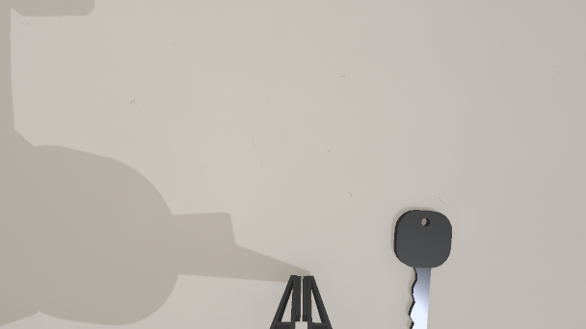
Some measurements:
**Question:** Tell me the gap between the fingertips and the key located at (421,256).
A) 1.5 cm
B) 10.7 cm
C) 2.9 cm
D) 5.6 cm
**Answer:** D

**Question:** Tell me how much farther the gripper must advance to line up with point (320,198). (in centimetres)
**Answer:** 1.4 cm

**Question:** Where is point (320,198) left-right relative to the gripper fingers, and how far? (in centimetres)
**Answer:** 0.8 cm right

**Question:** Give the up/down error between the gripper's forward axis and point (320,198), measured in the wrist camera view.
A) 3.4 cm down
B) 3.4 cm up
**Answer:** B

